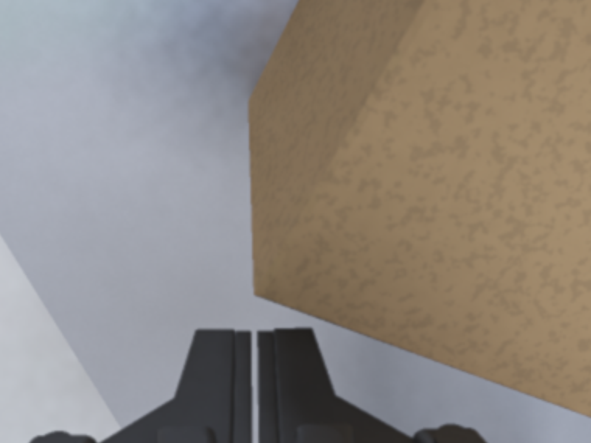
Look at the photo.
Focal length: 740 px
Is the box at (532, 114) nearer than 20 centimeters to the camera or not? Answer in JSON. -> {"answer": true}
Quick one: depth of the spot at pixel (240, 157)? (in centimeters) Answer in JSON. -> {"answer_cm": 15.8}
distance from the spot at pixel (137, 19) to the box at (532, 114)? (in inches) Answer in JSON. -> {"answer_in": 3.3}
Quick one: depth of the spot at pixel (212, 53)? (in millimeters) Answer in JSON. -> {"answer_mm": 145}
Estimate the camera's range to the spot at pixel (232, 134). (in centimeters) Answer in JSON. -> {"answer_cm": 15.5}
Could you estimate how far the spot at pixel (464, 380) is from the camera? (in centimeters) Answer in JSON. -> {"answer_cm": 19.6}
